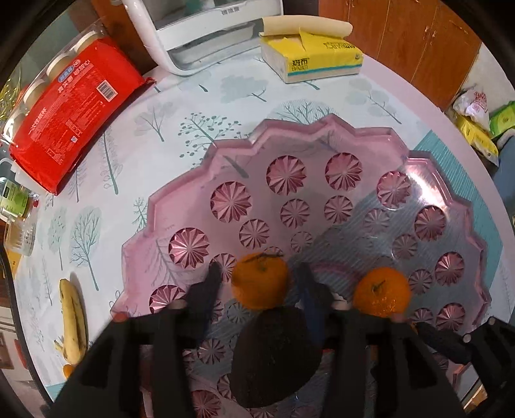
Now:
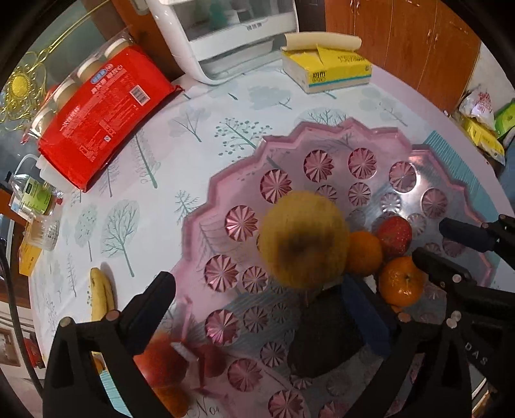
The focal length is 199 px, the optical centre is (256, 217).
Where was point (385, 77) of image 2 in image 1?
[377, 69]
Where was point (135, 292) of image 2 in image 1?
[103, 307]
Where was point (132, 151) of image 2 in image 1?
[99, 151]
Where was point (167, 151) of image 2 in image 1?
[130, 152]
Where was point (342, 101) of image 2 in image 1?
[326, 93]
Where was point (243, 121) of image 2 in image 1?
[210, 116]
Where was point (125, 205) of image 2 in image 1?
[89, 212]
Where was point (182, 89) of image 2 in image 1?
[154, 81]
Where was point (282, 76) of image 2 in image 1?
[259, 65]
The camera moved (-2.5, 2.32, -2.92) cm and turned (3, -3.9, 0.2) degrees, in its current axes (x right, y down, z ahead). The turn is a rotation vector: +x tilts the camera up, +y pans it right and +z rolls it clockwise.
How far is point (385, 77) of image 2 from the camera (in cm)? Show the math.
Same point in image 1: (377, 69)
Lens distortion: too large to triangulate
Depth ≈ 26.3 cm
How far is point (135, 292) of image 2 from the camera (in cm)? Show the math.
Same point in image 1: (103, 307)
Lens distortion: too large to triangulate
Depth ≈ 20.1 cm
